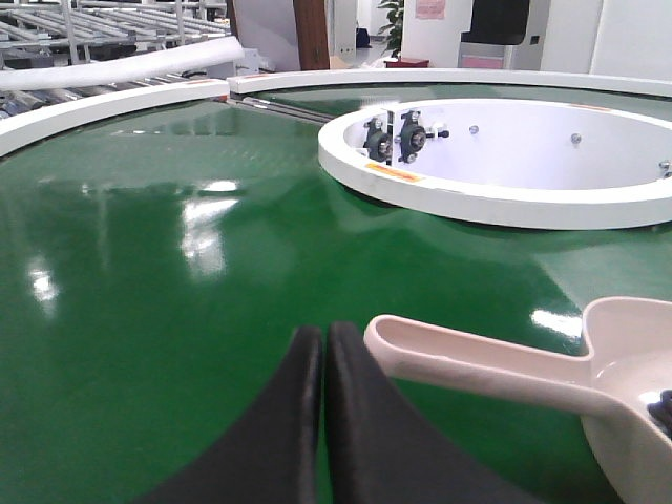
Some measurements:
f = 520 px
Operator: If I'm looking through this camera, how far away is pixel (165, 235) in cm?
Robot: Measured from the camera, pixel (165, 235) is 56.5 centimeters away.
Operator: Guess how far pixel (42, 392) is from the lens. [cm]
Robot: From where the picture was taken, pixel (42, 392) is about 34.1 centimeters away.
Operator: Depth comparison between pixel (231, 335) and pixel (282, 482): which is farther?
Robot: When pixel (231, 335) and pixel (282, 482) are compared by camera distance, the farther is pixel (231, 335).
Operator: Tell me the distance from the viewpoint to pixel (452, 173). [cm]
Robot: The z-distance from the camera to pixel (452, 173) is 112.2 centimeters.
